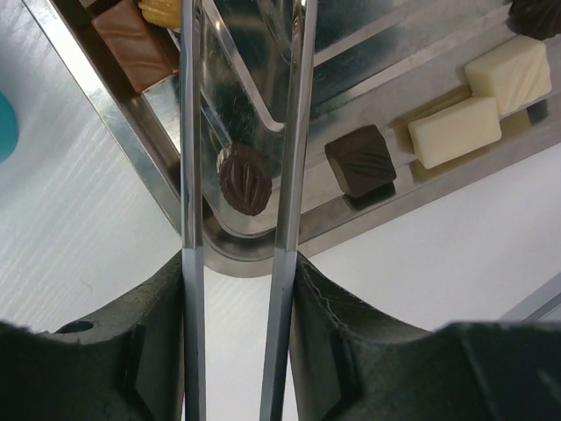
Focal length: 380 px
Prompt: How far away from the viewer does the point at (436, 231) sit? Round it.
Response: 22 cm.

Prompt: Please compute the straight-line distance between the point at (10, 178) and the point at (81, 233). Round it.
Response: 4 cm.

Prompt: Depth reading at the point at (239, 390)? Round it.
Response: 25 cm.

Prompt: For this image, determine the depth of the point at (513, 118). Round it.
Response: 20 cm.

